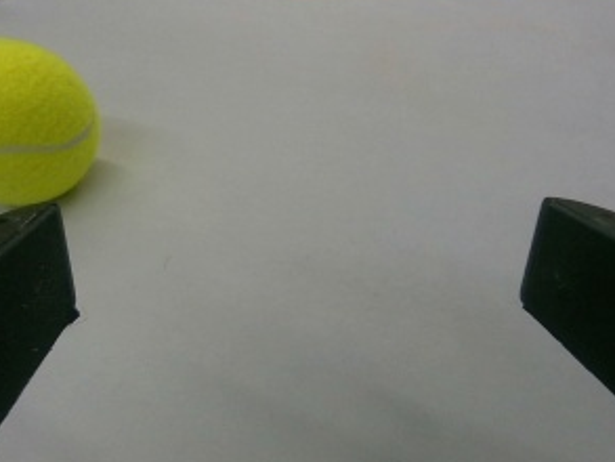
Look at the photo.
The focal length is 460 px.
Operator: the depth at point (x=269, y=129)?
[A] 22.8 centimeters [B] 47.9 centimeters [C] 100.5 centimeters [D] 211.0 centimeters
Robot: A
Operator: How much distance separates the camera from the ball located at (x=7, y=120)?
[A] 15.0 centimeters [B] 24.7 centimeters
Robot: A
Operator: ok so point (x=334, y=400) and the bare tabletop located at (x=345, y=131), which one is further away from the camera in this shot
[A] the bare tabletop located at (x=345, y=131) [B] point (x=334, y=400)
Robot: A
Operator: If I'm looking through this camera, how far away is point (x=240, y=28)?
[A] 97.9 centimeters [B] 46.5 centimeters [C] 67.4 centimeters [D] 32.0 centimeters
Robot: D
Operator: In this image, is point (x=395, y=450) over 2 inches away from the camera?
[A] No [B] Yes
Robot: B
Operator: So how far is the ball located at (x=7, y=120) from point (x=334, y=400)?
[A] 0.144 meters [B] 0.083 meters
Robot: A
